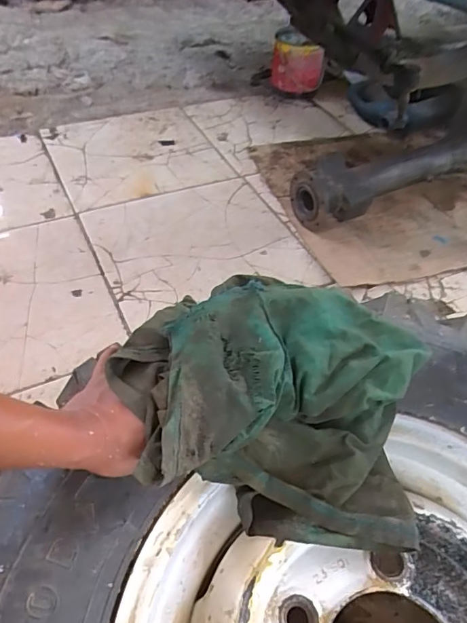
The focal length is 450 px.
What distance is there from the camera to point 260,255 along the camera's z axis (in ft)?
3.001

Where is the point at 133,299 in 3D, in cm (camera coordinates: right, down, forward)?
(-18.1, -2.1, 82.0)

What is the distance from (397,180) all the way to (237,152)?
41.7cm

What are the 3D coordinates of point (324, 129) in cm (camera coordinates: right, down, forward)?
(25.8, -51.5, 128.0)

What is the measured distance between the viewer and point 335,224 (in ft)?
3.199

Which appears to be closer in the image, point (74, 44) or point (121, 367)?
point (121, 367)

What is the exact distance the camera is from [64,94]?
1.360 metres

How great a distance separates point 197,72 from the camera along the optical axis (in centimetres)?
142.4

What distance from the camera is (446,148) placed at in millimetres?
1030

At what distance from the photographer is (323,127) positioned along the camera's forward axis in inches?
50.53

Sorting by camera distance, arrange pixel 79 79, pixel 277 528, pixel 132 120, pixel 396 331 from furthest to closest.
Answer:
1. pixel 79 79
2. pixel 132 120
3. pixel 396 331
4. pixel 277 528

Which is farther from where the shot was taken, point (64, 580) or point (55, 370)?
point (55, 370)

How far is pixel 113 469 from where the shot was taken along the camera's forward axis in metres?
0.379

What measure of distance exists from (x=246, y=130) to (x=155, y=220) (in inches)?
18.28

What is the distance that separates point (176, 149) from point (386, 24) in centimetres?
116.4

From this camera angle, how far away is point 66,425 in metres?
0.355

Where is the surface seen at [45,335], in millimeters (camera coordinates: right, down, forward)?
(-311, 40, 750)

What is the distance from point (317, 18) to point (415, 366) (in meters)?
0.626

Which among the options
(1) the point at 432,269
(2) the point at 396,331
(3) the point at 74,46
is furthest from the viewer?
(3) the point at 74,46

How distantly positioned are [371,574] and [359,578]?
12mm

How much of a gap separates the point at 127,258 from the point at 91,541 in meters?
0.603

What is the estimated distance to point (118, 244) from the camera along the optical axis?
2.969 feet

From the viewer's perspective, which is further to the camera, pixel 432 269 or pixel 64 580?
pixel 432 269
